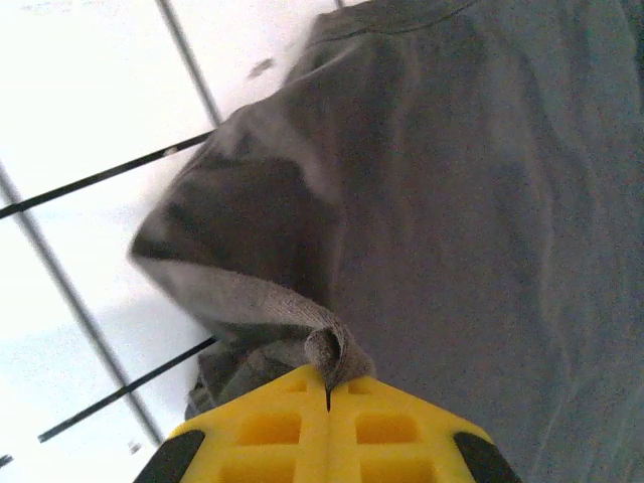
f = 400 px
The white gridded table near 81,101 has a depth from the camera of 18.4 centimetres.
The grey shirt near 483,201 sits 29.5 centimetres from the camera.
Measured point to point, the spot at pixel 115,149 and the white gridded table near 81,101 are 2.5 centimetres apart.
From the camera, the spot at pixel 457,213 is more distant than the spot at pixel 251,187 by 7.1 centimetres.
The z-distance from the camera to the spot at pixel 98,209 is 18.9 centimetres.
Along the viewing axis, the spot at pixel 115,149 lies beyond the spot at pixel 371,382 by 10.9 centimetres.
In camera coordinates, the spot at pixel 515,64 has a depth of 30.3 centimetres.
The distance separating the spot at pixel 515,64 and the grey shirt near 483,201 is roughly 11.0 centimetres.
